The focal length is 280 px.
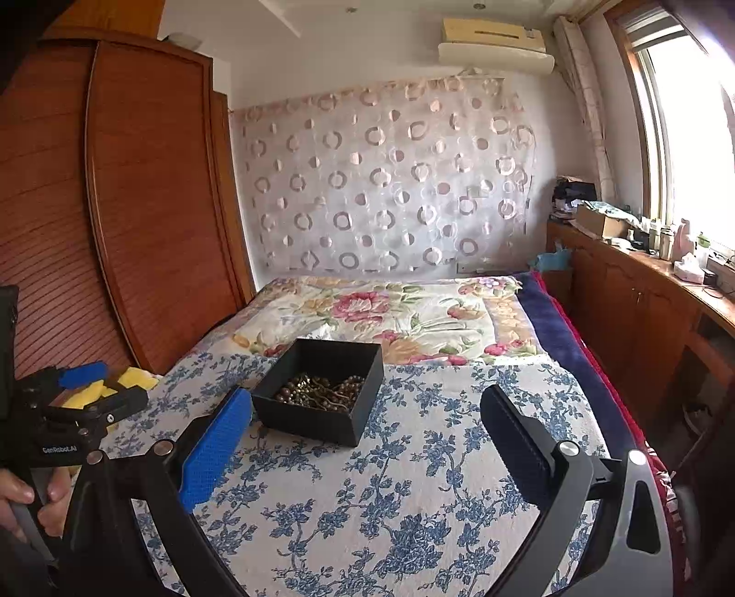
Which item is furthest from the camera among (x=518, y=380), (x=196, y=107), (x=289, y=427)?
(x=196, y=107)

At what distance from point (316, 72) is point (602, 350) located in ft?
9.007

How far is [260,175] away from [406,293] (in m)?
1.631

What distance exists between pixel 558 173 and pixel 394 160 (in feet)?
4.261

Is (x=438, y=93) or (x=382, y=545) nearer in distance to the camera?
(x=382, y=545)

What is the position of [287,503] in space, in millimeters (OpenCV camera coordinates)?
(-78, 190, 223)

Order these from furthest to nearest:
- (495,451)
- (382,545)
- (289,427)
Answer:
(289,427) → (495,451) → (382,545)

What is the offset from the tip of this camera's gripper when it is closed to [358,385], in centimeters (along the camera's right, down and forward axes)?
(-1.1, 6.1, 22.6)

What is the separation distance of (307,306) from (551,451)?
1.334 meters

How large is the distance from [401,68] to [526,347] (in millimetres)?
2060

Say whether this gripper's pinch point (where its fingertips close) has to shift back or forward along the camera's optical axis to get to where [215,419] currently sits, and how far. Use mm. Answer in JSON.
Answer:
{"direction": "back", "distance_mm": 50}

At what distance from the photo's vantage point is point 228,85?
168.5 centimetres

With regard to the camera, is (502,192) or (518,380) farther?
(502,192)

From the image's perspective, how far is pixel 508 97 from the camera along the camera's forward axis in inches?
56.86

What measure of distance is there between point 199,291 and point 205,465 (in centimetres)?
129.1

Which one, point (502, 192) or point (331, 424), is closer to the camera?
point (331, 424)

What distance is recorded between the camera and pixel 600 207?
117.3cm

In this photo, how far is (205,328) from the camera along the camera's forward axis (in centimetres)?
117.0

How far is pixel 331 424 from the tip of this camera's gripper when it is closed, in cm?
17.1

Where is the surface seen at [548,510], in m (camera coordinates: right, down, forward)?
(0.040, 0.045, 0.041)

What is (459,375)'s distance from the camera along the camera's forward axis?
0.371 m

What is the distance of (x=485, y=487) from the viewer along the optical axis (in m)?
0.215

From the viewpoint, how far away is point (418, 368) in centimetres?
39.5

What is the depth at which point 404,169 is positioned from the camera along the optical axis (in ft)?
6.130

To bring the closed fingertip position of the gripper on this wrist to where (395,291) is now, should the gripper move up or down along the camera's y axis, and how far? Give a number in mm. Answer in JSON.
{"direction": "up", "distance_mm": 127}

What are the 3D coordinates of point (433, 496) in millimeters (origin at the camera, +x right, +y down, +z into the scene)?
(63, 175, 218)

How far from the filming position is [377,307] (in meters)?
1.253
